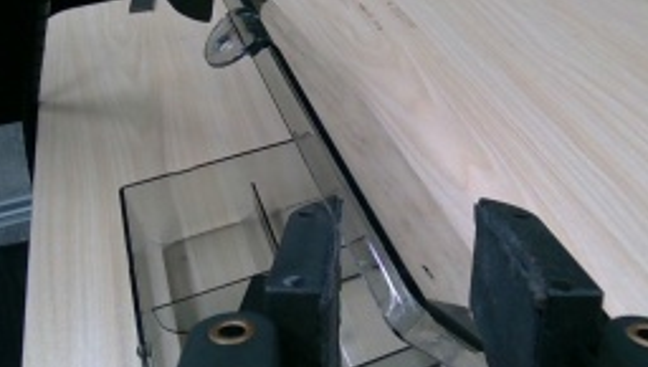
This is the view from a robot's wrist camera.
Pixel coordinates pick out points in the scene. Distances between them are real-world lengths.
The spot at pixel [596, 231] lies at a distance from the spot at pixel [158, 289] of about 8.9 inches.
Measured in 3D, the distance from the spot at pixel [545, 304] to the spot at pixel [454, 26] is 16.0 inches.
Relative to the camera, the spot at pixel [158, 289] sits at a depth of 10.8 inches.
